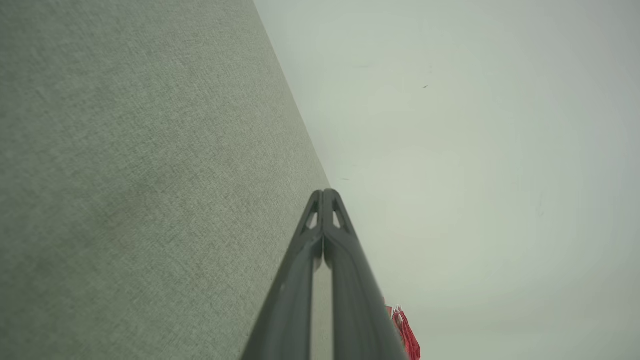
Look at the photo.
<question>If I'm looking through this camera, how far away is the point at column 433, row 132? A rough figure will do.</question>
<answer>around 48 centimetres</answer>
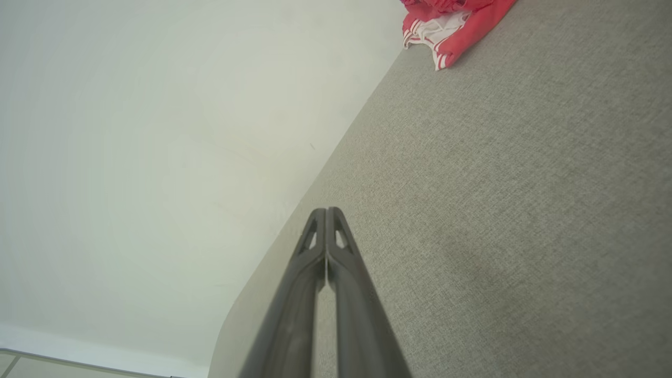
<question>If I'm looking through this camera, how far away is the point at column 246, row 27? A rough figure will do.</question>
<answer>around 49 centimetres</answer>
